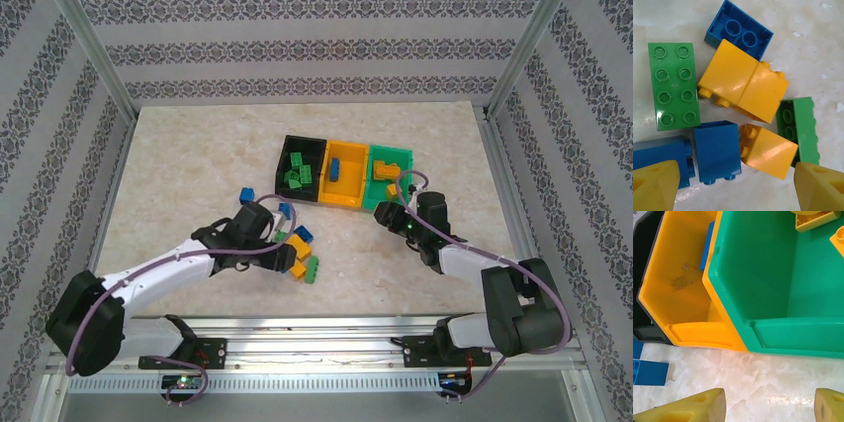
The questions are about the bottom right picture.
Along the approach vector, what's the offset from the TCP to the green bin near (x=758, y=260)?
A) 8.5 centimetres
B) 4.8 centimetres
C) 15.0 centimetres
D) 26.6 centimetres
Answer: A
